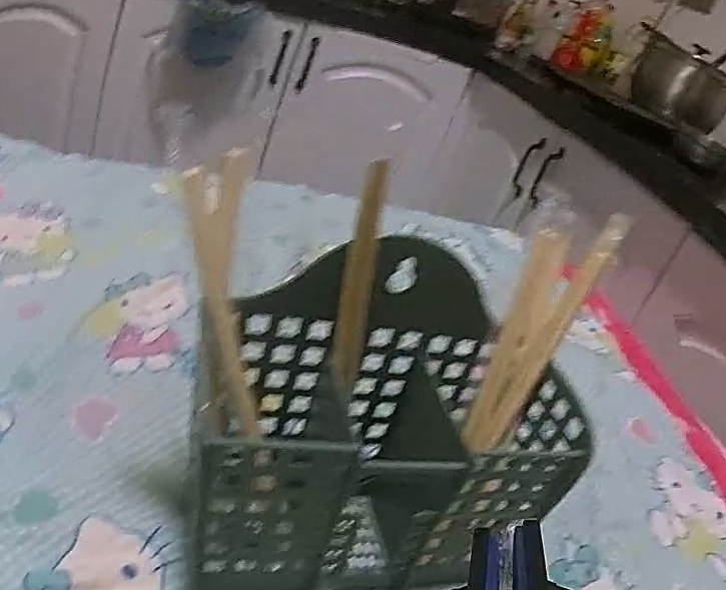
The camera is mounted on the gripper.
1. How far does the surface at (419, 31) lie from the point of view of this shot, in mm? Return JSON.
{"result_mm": 1332}
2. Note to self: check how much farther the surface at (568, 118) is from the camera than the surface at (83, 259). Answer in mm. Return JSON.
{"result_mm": 556}
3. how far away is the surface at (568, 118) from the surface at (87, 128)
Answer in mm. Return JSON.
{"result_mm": 1022}
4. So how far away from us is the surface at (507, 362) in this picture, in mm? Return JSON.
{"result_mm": 299}
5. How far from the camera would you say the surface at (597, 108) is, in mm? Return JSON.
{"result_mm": 1045}
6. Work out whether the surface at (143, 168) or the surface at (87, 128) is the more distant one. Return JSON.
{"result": "surface at (87, 128)"}
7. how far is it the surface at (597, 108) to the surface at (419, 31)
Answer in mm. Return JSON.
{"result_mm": 491}
